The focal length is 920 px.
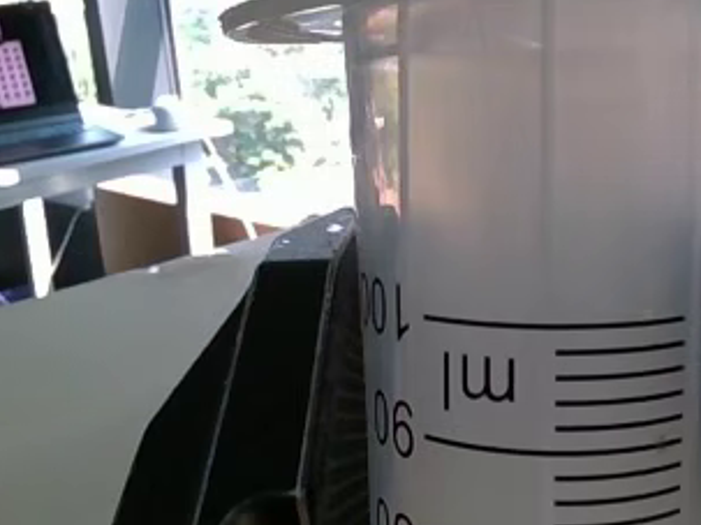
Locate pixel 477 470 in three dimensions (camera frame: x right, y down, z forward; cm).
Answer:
(1.1, 1.8, 8.0)

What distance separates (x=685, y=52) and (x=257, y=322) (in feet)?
0.137

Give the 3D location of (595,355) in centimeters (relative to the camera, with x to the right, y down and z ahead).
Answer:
(2.0, 0.8, 7.5)

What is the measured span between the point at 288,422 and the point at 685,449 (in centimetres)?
3.6

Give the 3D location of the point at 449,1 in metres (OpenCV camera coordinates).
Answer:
(0.008, -0.022, 0.074)

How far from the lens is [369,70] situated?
8.2 centimetres

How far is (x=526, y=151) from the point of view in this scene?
0.241 ft

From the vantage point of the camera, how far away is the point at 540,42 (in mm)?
72

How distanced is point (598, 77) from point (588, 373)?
0.024 meters

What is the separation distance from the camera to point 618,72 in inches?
2.83

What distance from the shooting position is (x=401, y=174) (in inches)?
3.14

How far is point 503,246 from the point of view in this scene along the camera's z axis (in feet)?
0.247

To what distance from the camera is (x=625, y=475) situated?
0.255 ft

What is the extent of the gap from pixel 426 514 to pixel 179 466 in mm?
28

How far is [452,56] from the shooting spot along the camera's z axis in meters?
0.075

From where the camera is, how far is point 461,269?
0.077 m
